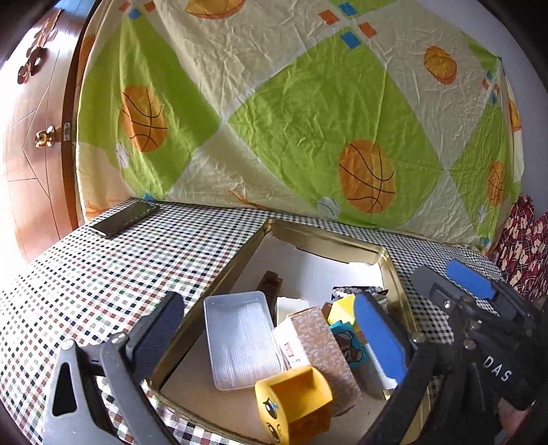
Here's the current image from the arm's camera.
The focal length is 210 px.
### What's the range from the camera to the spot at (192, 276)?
Approximately 10.0 in.

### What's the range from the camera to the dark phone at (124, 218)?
Approximately 13.6 in.

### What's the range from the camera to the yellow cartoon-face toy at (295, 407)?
Approximately 3.1 in.

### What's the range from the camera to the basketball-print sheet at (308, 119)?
Approximately 14.0 in.

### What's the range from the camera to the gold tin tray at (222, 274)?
Approximately 7.6 in.

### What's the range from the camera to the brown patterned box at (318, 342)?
Approximately 4.5 in.

